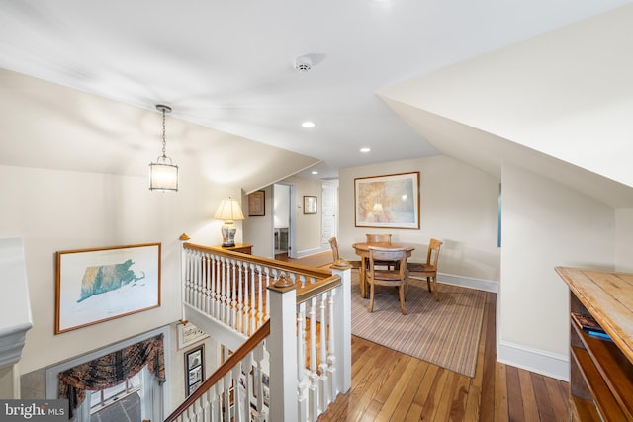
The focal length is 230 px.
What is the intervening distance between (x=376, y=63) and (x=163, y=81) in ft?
5.03

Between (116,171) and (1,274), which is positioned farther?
(116,171)

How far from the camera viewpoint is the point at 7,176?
213 cm

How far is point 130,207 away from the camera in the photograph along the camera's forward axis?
281 cm

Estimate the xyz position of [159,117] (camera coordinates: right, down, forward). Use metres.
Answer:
(-1.57, -0.94, 2.32)

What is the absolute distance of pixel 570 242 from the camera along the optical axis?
183cm

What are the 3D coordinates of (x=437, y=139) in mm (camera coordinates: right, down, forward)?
(1350, -793, 2572)

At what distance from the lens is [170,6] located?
107cm

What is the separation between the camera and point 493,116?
1.38 m

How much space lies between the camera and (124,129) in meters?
2.26

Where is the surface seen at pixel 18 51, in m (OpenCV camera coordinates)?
(-1.79, -0.96, 1.39)

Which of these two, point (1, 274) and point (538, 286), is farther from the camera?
point (538, 286)

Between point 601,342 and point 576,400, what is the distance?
515mm

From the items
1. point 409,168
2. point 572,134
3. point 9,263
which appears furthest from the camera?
point 409,168

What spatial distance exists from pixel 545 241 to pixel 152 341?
4526mm

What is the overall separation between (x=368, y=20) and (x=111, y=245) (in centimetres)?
335

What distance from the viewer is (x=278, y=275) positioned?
6.77 feet

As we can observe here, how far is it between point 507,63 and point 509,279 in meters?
1.72

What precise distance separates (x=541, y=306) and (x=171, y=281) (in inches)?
160

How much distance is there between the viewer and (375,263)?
13.1ft

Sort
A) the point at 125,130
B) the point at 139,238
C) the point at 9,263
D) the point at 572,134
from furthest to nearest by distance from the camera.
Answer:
the point at 139,238 → the point at 125,130 → the point at 9,263 → the point at 572,134

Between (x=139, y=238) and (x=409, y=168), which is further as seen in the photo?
(x=409, y=168)

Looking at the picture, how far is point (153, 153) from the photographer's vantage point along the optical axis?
8.79 ft
